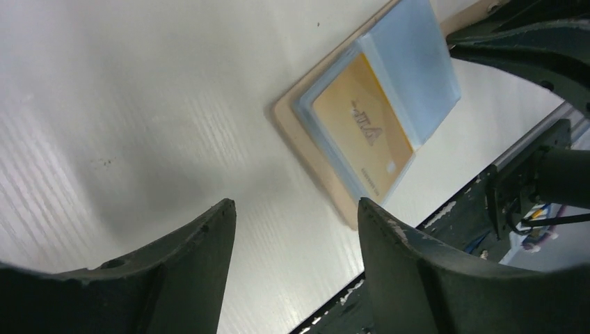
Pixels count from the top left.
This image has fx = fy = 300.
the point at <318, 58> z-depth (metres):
0.179
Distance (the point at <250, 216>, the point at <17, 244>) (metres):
0.098
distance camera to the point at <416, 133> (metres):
0.224
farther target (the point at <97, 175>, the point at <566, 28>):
point at <566, 28>
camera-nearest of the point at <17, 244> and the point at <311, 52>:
point at <17, 244>
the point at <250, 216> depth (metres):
0.168
